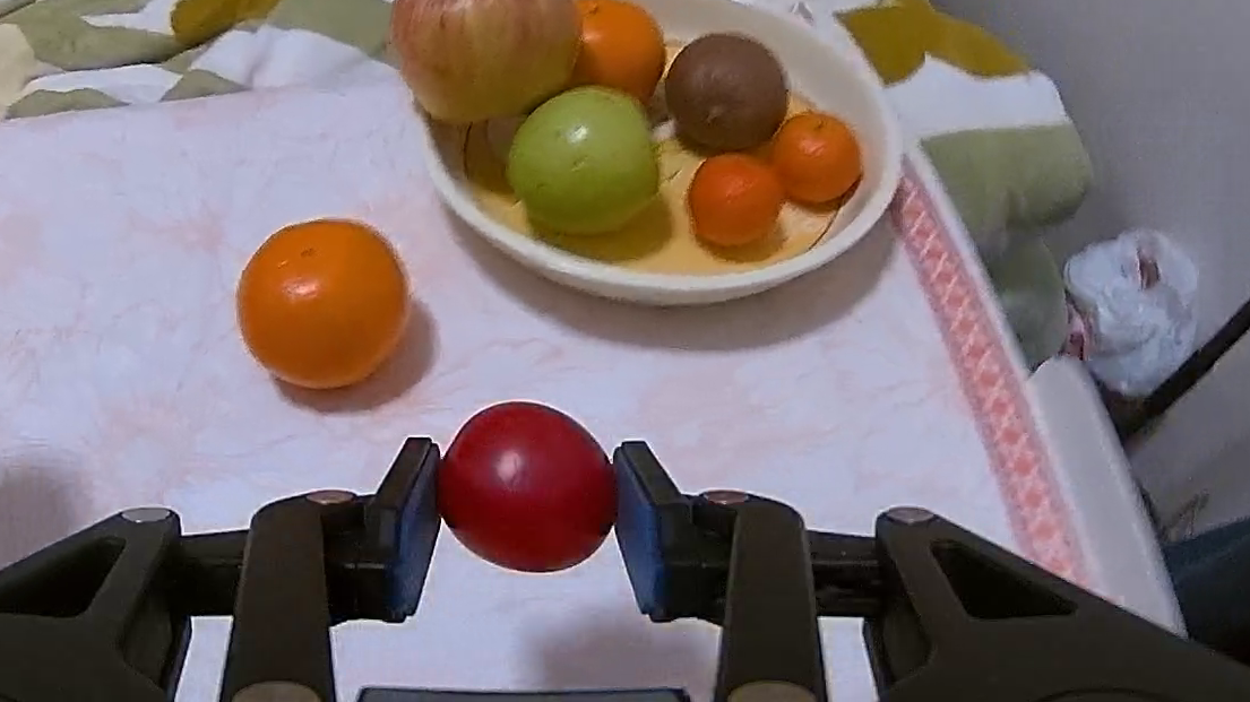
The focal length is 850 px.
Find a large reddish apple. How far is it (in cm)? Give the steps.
Location: (488, 41)
Endpoints: (390, 44), (582, 44)
Size in pixels = 582 - 390 = 192 px
Real size ~ 7.1 cm
Distance = focal length * real size / size in pixels = 850 * 7.1 / 192 = 31.4 cm
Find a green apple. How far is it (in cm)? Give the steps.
Location: (582, 159)
Endpoints: (553, 97), (616, 236)
Size in pixels = sqrt((616 - 553)**2 + (236 - 97)**2) = 153 px
Real size ~ 5.6 cm
Distance = focal length * real size / size in pixels = 850 * 5.6 / 153 = 31.1 cm
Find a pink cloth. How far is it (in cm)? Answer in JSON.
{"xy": [79, 288], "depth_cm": 32.4}
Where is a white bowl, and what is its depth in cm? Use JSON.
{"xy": [870, 197], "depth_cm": 30.3}
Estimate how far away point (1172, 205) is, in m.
0.62
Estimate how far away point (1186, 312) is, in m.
0.59
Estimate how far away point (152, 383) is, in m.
0.29
